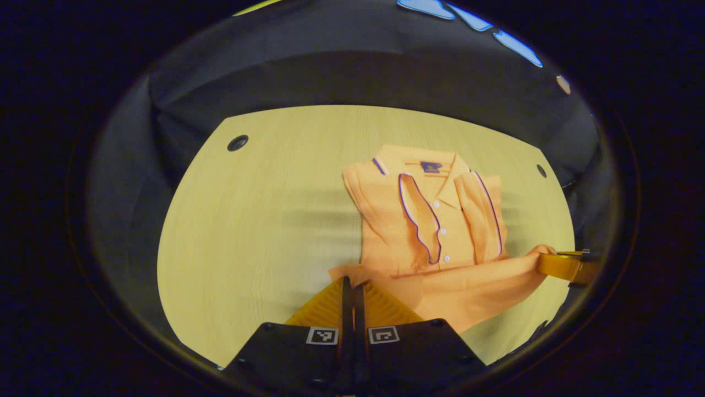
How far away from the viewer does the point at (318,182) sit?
0.300 metres.
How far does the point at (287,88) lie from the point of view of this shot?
0.350 metres.
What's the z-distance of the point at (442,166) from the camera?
0.315 metres.
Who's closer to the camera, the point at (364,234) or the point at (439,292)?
The point at (439,292).
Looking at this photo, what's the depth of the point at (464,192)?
0.263 metres.
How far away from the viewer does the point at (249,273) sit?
0.210 metres.
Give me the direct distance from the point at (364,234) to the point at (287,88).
0.444 metres.
